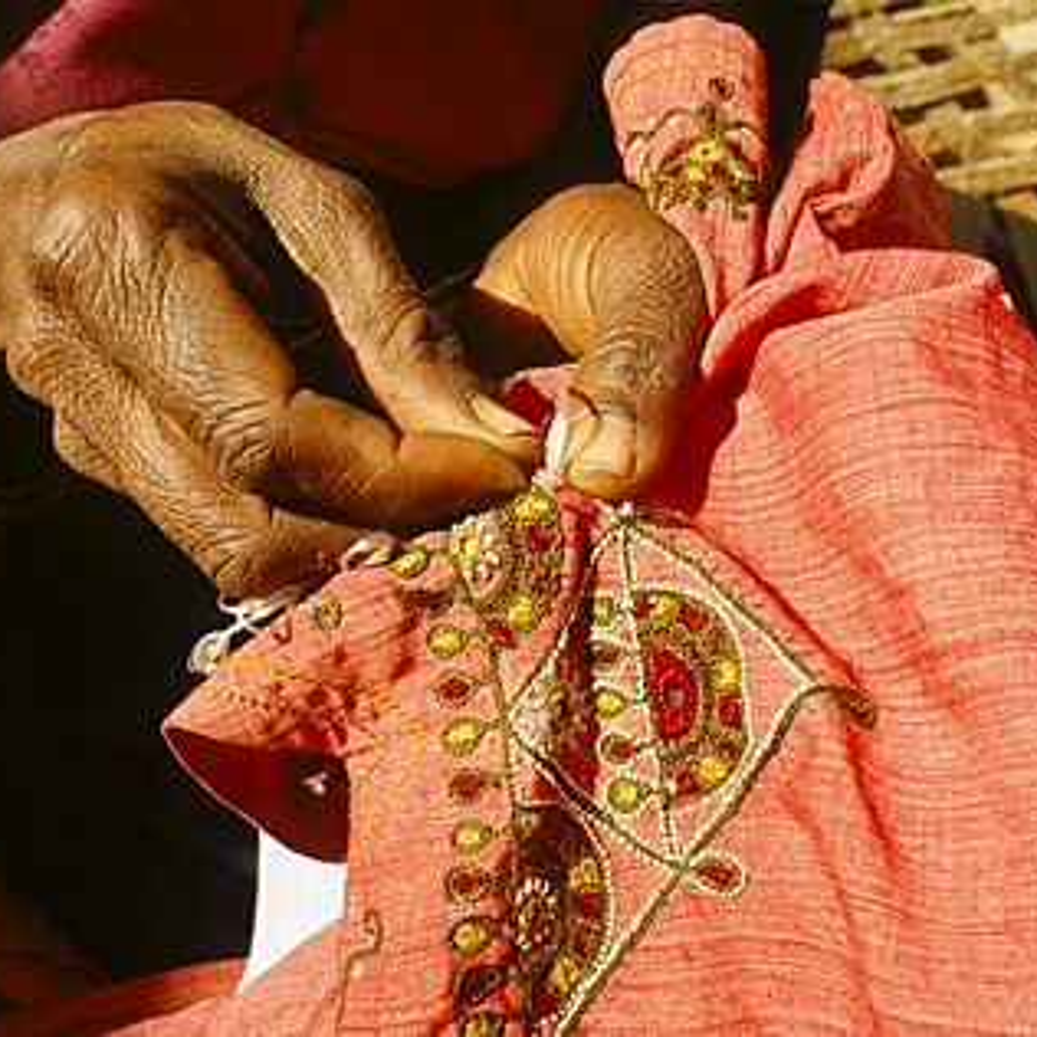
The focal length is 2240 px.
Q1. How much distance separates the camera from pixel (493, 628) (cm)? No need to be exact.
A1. 45cm

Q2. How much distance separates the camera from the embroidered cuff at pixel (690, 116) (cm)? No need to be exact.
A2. 54cm

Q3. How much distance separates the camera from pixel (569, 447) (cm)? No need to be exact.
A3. 44cm

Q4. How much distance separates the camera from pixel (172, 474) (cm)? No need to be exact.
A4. 45cm

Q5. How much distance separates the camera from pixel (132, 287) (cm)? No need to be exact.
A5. 44cm

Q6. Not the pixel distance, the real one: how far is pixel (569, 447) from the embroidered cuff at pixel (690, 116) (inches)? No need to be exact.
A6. 5in

